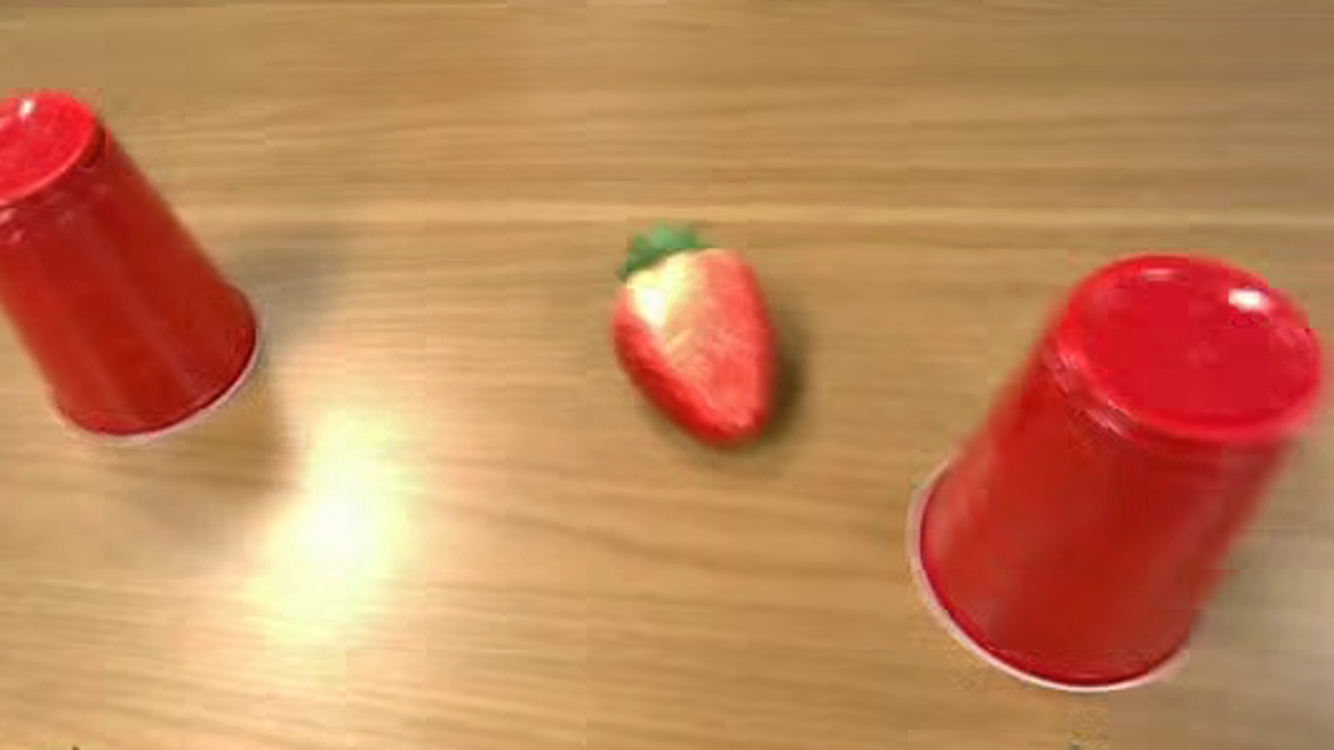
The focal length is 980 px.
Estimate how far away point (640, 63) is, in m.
0.514
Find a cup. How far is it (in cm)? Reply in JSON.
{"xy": [1074, 535], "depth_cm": 26.7}
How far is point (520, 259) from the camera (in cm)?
44.3
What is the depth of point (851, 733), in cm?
31.0
